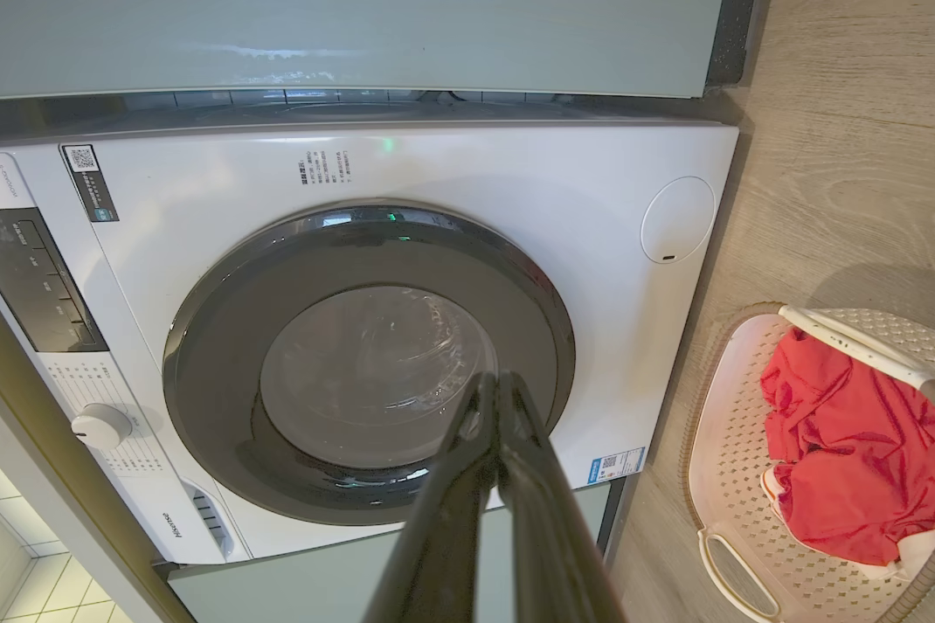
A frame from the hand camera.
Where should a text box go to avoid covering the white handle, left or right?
Left.
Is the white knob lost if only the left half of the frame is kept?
No.
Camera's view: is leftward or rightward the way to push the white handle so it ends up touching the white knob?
Leftward.
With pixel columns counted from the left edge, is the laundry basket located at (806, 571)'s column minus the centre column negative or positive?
Positive.
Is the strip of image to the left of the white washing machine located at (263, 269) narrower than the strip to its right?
Yes.
